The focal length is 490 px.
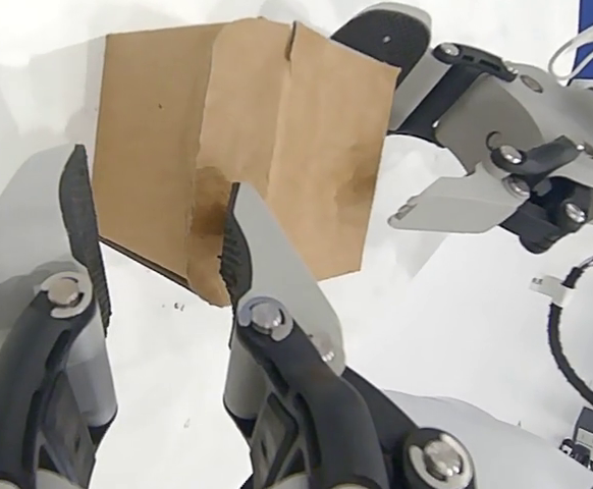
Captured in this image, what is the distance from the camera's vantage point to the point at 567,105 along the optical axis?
257 mm

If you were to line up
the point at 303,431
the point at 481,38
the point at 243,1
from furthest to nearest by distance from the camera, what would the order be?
the point at 481,38 → the point at 243,1 → the point at 303,431

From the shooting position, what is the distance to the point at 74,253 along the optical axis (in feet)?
0.31

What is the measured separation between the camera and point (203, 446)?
29.3 cm

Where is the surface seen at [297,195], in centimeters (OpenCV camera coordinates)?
(0.0, -1.7, 16.8)

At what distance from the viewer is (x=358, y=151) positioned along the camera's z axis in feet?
0.62

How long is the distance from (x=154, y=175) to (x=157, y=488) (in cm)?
19.9

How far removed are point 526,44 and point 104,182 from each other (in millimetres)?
497

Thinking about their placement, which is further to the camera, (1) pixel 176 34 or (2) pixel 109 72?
(2) pixel 109 72

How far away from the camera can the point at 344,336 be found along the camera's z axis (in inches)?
15.50

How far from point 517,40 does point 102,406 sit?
53.6 centimetres

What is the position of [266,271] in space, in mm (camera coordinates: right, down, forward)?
(-6, 6, 104)

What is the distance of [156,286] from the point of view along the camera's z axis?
231mm

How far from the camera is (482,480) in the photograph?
17.62 inches

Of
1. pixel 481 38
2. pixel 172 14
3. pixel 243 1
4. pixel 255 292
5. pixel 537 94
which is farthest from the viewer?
pixel 481 38

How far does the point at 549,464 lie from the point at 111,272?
1.369 ft

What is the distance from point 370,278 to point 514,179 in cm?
18.3

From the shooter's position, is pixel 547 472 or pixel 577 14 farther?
pixel 577 14

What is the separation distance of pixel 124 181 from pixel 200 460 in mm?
198

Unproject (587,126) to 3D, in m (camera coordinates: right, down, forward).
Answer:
(0.131, -0.055, 0.251)

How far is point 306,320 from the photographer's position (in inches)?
3.80

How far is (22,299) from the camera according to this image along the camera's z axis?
84 millimetres

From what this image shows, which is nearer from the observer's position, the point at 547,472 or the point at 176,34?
the point at 176,34
